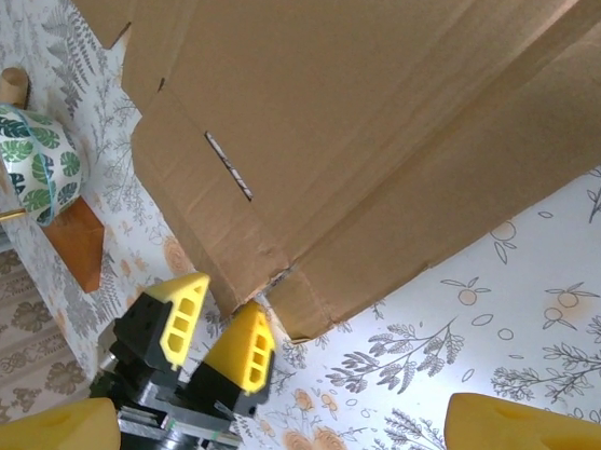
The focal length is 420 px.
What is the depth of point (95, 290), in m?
0.558
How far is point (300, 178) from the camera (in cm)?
24.3
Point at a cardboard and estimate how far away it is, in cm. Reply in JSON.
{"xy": [387, 128], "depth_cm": 19.5}
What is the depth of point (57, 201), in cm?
39.9
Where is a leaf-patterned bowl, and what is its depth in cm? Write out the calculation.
Pixel: (44, 164)
Edge pixels: (17, 108), (66, 207)
Span in the image = √((66 − 17)² + (207 − 108)²) = 110 px
Physical span ≈ 9.7 cm
Distance from the camera = focal length × physical span / span in the image = 420 × 9.7 / 110 = 37.0 cm
